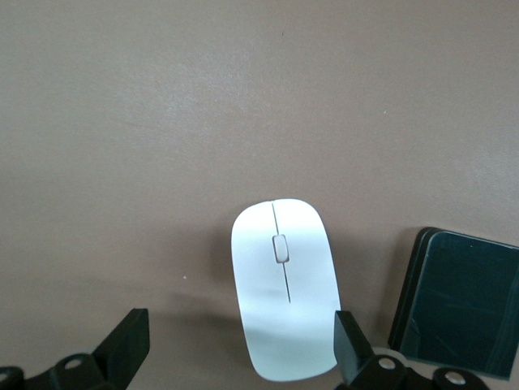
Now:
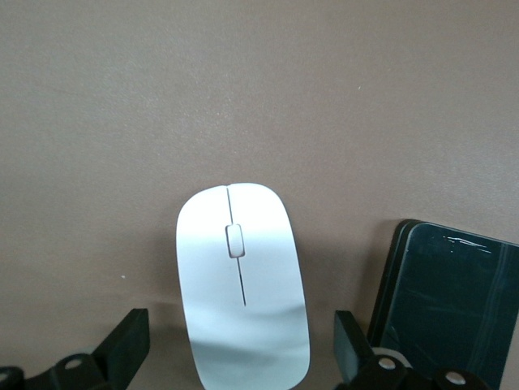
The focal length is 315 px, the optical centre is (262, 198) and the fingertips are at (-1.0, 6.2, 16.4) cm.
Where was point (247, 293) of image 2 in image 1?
[291, 292]
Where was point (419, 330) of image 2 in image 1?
[438, 324]
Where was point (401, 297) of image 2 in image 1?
[422, 295]
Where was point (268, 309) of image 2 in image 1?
[309, 305]
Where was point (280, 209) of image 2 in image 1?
[318, 221]
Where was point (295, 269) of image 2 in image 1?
[331, 272]
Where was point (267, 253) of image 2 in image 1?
[307, 258]
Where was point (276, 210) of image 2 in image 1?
[314, 221]
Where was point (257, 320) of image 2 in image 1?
[299, 314]
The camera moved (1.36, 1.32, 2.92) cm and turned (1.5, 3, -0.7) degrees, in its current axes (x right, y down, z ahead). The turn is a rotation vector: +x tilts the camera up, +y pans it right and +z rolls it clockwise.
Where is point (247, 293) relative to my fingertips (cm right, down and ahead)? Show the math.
In image 1: (291, 292)
Lens distortion: small
With the camera's turn undone = (291, 292) rotated by (-1.5, -3, 0.7) degrees = (273, 301)
Parallax in x = 273 − 247 = 26 px
Pixels from centre = 273 − 262 = 11 px
Depth = (focal length × move right − pixels from centre × move ahead) / parallax = (315 × 1.36 − 11 × 2.92) / 26 = (428.4 − 32.12) / 26 = 396.28 / 26 = 15.2 cm
Right of the camera = (x − centre x) × depth / focal length = (247 − 262) × 15.2 / 315 = -0.7 cm
Down from the camera = (y − centre y) × depth / focal length = (293 − 198) × 15.2 / 315 = 4.6 cm
Offset = (right, down, depth) − fingertips = (-0.7, 4.6, 15.2) − (-1.0, 6.2, 16.4) = (0.3, -1.6, -1.2) cm
Between the fingers? maybe
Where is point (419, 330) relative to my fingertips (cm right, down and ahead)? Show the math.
In image 1: (438, 324)
Lens distortion: small
With the camera's turn undone = (438, 324) rotated by (-1.5, -3, 0.7) degrees = (417, 332)
Parallax in x = 417 − 419 = -2 px, too small to triangulate
Estimated depth ≈ 17.0 cm
Right of the camera = (x − centre x) × depth / focal length = (419 − 262) × 17.0 / 315 = 8.5 cm
Down from the camera = (y − centre y) × depth / focal length = (330 − 198) × 17.0 / 315 = 7.1 cm
Offset = (right, down, depth) − fingertips = (8.5, 7.1, 17.0) − (-1.0, 6.2, 16.4) = (9.5, 0.9, 0.6) cm
Between the fingers? no
